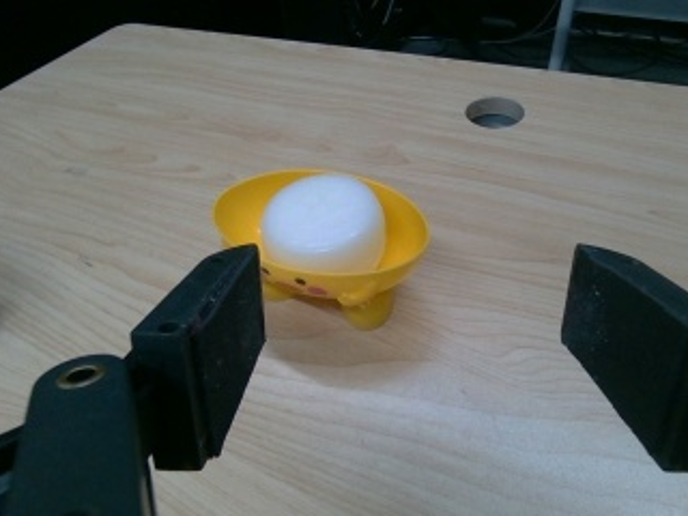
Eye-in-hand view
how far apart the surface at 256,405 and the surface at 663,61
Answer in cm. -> They're about 201.6cm apart.
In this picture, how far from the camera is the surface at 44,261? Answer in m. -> About 0.350m from the camera.
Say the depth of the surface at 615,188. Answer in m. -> 0.313m.
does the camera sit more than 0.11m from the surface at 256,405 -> yes
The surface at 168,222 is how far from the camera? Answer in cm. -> Close to 35.8cm.
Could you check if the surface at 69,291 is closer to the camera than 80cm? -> yes
